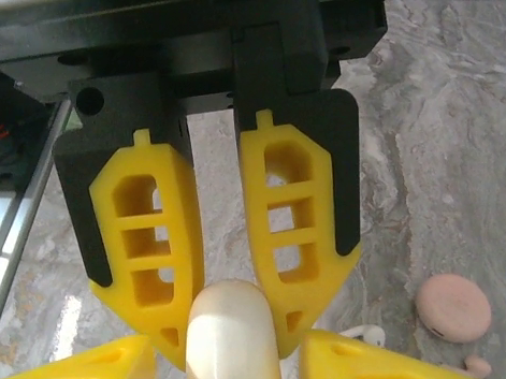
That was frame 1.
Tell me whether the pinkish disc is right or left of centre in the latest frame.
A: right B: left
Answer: A
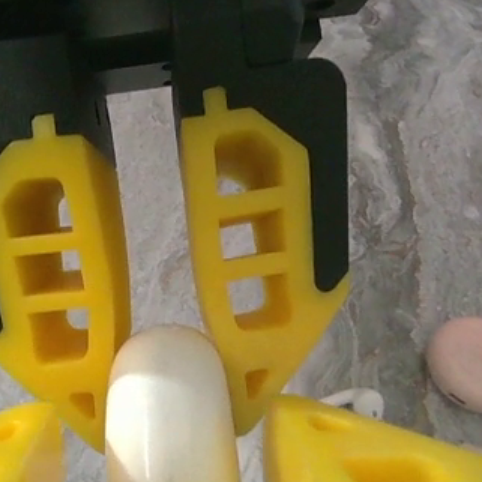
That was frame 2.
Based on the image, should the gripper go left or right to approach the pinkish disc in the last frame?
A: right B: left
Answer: A
